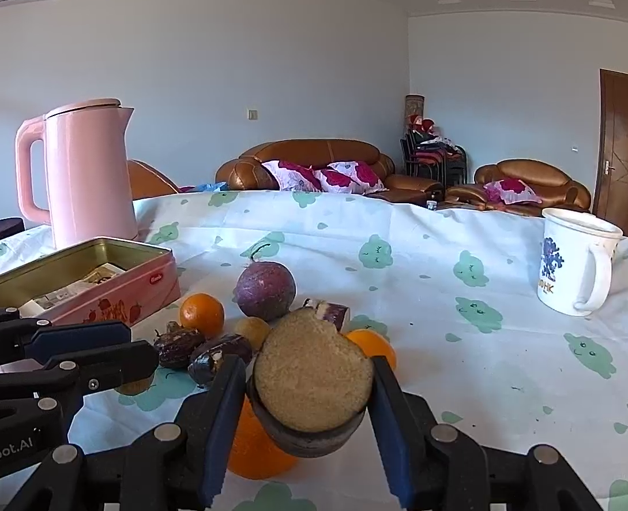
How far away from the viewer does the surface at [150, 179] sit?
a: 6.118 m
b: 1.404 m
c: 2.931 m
b: 1.404 m
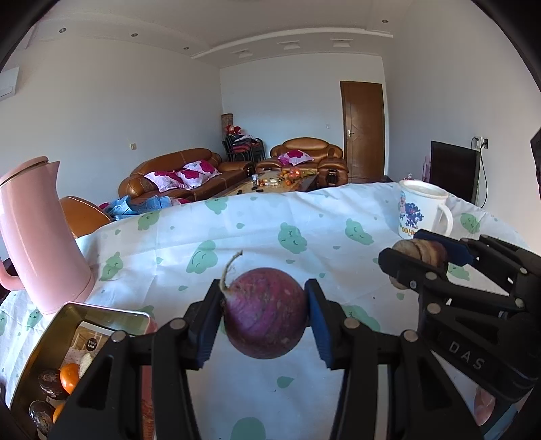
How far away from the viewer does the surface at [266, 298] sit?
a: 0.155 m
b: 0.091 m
b: 0.091 m
